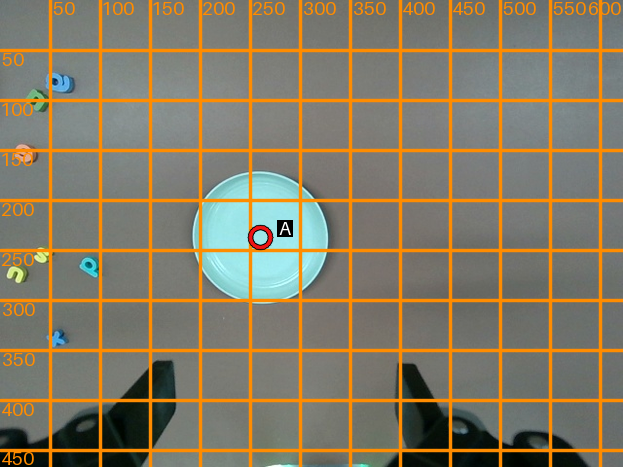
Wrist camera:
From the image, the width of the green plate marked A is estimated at 0.202 m.
